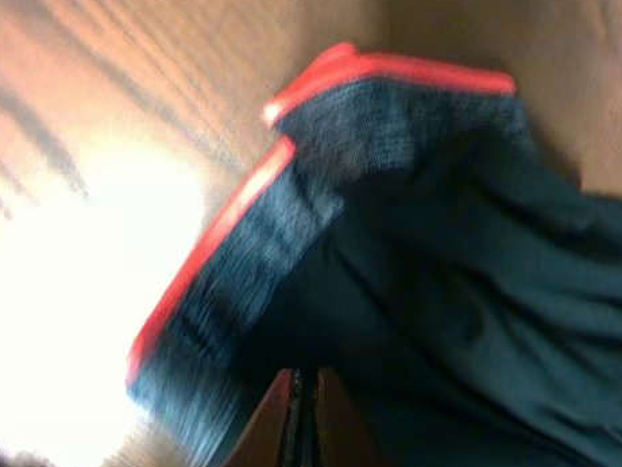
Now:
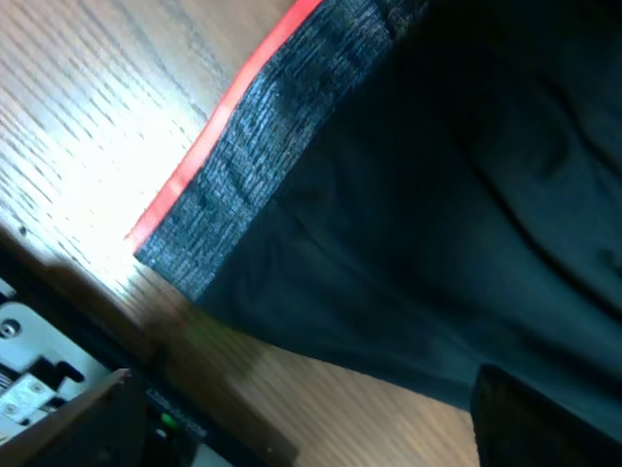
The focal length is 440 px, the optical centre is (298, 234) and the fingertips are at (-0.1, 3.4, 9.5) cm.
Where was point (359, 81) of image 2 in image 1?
[289, 270]
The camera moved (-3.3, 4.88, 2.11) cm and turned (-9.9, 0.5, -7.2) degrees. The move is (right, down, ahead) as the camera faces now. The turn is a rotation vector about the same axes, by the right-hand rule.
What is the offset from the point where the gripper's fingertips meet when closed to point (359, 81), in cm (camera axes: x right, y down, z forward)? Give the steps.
Same point in image 1: (289, 270)
Lens distortion: small
Corrected for the turn = (289, 270) rotated by (9.9, -0.5, 7.2) degrees = (285, 192)
Shift in y = 192 − 81 = 111 px
Pixels from centre = 192 − 234 = -42 px
Depth = (focal length × move down − pixels from centre × move ahead) ÷ shift = (440 × 4.88 − (-42) × 2.11) ÷ 111 = (2147.2 − (-88.62)) ÷ 111 = 2235.82 ÷ 111 = 20.1 cm
Right of the camera = (x − centre x) × depth ÷ focal length = (359 − 298) × 20.1 ÷ 440 = 2.8 cm
Down from the camera = (y − centre y) × depth ÷ focal length = (81 − 234) × 20.1 ÷ 440 = -7.0 cm
From the fingertips = (right, down, depth) − fingertips = (2.8, -7.0, 20.1) − (-0.1, 3.4, 9.5) = (2.9, -10.4, 10.6) cm
Between the fingers? no
